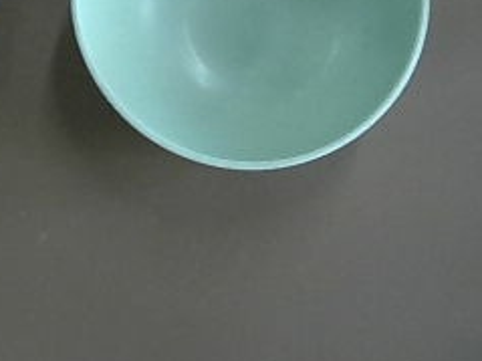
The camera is 39.3 cm above the work surface.
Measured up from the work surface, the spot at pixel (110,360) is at 0.0 cm.
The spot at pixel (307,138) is 2.9 cm above the work surface.
